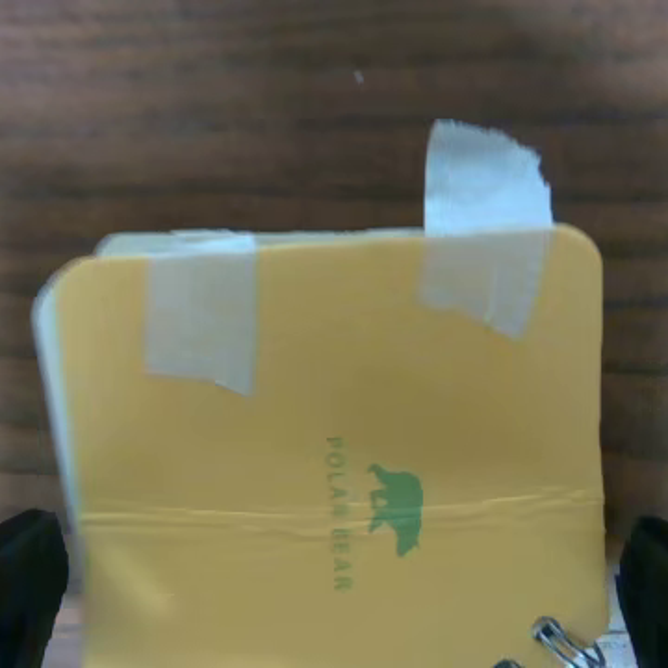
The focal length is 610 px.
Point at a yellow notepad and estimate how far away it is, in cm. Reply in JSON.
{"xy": [334, 373], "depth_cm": 8.6}
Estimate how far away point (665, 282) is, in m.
0.100
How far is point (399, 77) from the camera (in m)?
0.101
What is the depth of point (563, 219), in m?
0.100
